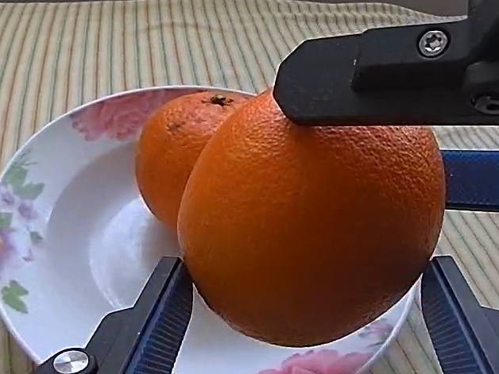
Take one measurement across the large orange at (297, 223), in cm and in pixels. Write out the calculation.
True size ≈ 5.9 cm
Endpoints: (184, 197), (431, 254)
Apparent size = √((431 − 184)² + (254 − 197)²) = 253 px
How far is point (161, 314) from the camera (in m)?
0.092
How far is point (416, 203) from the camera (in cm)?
10.4
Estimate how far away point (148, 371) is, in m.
0.080
